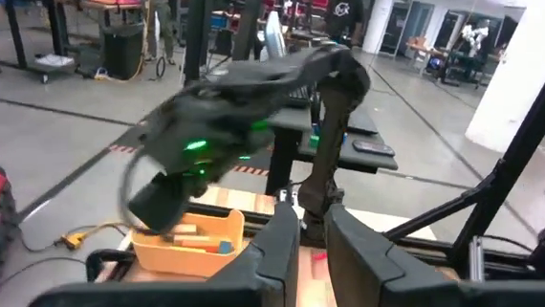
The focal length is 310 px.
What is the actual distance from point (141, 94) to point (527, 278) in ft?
13.48

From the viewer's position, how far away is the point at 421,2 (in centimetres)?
522.9

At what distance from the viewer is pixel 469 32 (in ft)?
16.54

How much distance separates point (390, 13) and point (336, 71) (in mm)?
5751

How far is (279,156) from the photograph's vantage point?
1067 millimetres

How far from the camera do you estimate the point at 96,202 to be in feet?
6.75

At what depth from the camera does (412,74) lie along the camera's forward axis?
573.2cm

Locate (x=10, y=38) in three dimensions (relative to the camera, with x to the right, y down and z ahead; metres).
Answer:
(-3.887, -1.705, 4.795)

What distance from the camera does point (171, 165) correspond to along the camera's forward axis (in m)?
0.34

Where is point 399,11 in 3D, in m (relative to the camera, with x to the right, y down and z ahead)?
(2.218, -2.472, 5.376)

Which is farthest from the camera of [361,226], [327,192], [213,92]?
[327,192]

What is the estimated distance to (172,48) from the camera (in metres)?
5.01

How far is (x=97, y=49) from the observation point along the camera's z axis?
469.3 cm

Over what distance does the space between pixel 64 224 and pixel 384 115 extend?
13.686 feet

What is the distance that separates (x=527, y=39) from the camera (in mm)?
3476

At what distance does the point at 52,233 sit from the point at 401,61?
575.5 centimetres

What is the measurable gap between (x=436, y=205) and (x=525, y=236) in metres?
0.73

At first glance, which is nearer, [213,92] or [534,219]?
[213,92]

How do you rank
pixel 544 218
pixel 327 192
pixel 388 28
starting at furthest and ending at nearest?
pixel 388 28 > pixel 544 218 > pixel 327 192

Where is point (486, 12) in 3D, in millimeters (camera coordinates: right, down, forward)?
(3407, -2240, 4826)

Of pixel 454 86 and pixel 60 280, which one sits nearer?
pixel 60 280

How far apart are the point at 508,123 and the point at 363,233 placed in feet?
15.52

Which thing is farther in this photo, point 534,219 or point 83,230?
point 534,219
